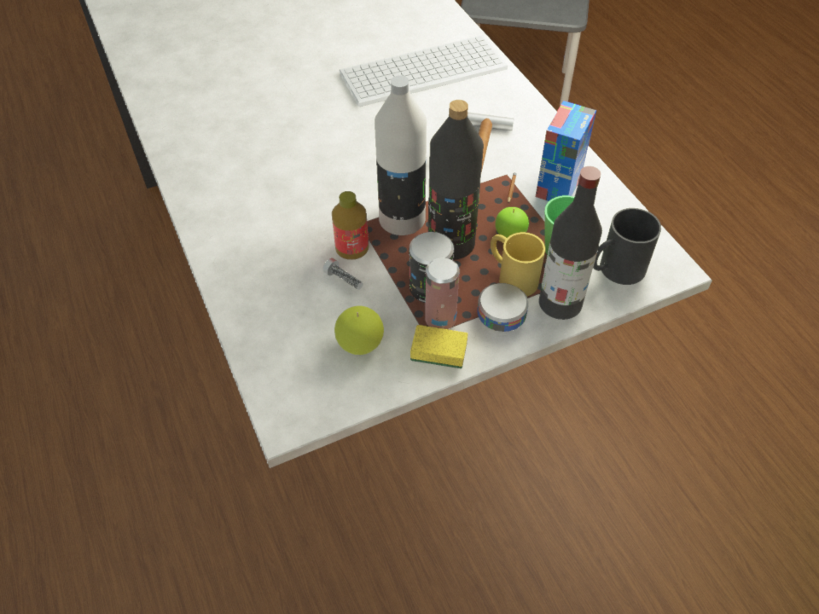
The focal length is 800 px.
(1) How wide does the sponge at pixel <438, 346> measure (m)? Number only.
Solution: 0.09
